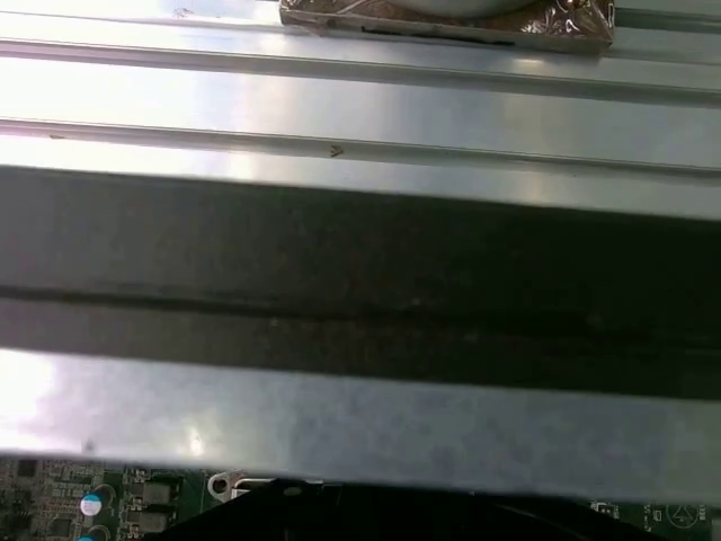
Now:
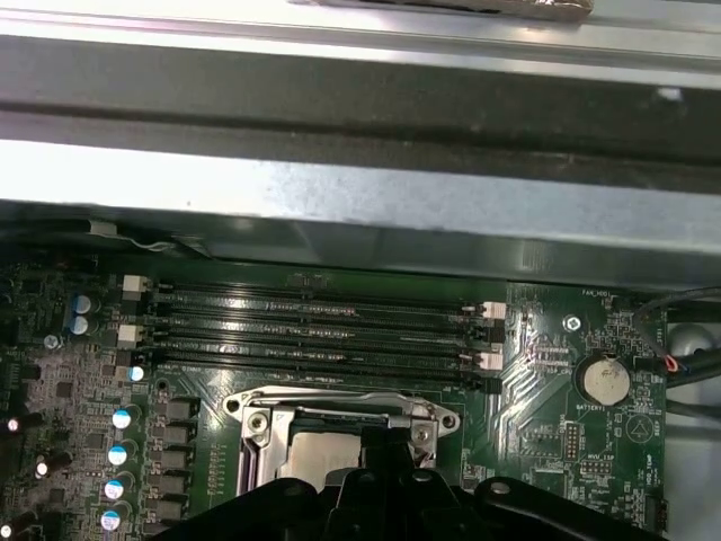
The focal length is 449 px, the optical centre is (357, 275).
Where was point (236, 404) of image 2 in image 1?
[222, 484]
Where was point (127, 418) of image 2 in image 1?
[98, 504]
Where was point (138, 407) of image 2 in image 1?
[111, 488]
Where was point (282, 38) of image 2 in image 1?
[278, 72]
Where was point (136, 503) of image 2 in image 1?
out of view
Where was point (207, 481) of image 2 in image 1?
out of view
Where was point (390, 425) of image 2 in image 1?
hidden
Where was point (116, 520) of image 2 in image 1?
out of view
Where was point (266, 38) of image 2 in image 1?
[261, 72]
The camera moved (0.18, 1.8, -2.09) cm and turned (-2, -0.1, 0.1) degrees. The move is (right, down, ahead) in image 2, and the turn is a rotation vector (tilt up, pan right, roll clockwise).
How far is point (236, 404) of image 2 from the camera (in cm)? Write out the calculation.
In image 1: (222, 484)
Lens distortion: small
Corrected for the turn = (222, 484) rotated by (2, 0.1, -0.1) degrees = (225, 465)
Shift in y = 465 - 404 = 61 px
Pixels from centre = 465 - 275 = 190 px
Depth = (focal length * move down - pixels from centre * move ahead) / shift = (449 * 1.8 - 190 * (-2.09)) / 61 = (808.2 - (-397.1)) / 61 = 1205.3 / 61 = 19.8 cm
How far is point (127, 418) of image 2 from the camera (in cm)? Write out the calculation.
In image 1: (98, 504)
Lens distortion: small
Corrected for the turn = (98, 504) rotated by (2, 0.1, -0.1) degrees = (104, 485)
Shift in y = 485 - 418 = 67 px
Pixels from centre = 485 - 275 = 210 px
Depth = (focal length * move down - pixels from centre * move ahead) / shift = (449 * 1.8 - 210 * (-2.09)) / 67 = (808.2 - (-438.9)) / 67 = 1247.1 / 67 = 18.6 cm
